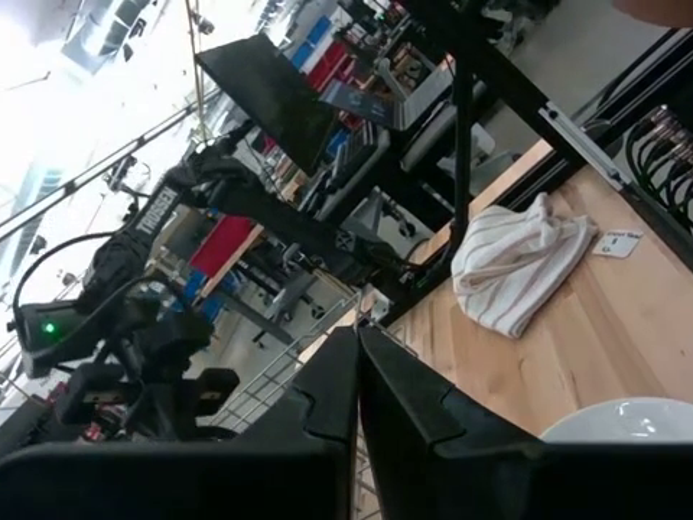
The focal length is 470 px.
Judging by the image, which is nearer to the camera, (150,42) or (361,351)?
(361,351)

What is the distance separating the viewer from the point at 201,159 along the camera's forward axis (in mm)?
695

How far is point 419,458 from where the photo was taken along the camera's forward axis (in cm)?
6.4

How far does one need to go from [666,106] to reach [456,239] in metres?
0.321

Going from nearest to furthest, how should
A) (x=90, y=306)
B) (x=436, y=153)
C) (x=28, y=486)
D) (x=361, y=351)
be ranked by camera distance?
(x=28, y=486) → (x=361, y=351) → (x=90, y=306) → (x=436, y=153)

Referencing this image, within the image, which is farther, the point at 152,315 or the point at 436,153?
the point at 436,153

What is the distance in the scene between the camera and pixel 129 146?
14.902 ft

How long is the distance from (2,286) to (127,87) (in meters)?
2.199

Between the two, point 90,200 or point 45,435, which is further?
point 90,200

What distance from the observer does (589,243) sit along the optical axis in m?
0.571

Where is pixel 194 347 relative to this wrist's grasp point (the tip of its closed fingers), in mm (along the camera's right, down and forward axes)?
(-161, 71, 366)

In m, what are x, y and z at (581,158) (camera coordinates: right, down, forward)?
(0.328, -0.143, 0.678)

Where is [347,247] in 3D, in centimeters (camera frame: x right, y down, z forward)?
(0.0, -2.1, 80.3)

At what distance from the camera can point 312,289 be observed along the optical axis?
4.151 metres

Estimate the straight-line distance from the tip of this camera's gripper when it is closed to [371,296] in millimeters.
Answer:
880

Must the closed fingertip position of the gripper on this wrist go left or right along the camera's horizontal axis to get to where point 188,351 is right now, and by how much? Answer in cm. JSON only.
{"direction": "left", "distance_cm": 16.8}

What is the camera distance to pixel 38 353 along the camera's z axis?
0.433 m

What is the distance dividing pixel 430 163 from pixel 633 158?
0.600m

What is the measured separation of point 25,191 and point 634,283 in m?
4.630

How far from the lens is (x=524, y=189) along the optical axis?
754 mm

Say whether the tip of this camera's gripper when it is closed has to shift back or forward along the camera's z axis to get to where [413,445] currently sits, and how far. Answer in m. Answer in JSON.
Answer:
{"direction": "back", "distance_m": 0.044}

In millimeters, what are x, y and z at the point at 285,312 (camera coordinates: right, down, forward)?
(-541, 460, 4062)

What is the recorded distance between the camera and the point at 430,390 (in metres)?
0.074

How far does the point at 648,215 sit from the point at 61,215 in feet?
15.481

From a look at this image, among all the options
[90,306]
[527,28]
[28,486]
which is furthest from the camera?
[527,28]

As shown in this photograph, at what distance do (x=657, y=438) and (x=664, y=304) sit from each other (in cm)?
13.6

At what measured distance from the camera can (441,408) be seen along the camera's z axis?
0.224 feet
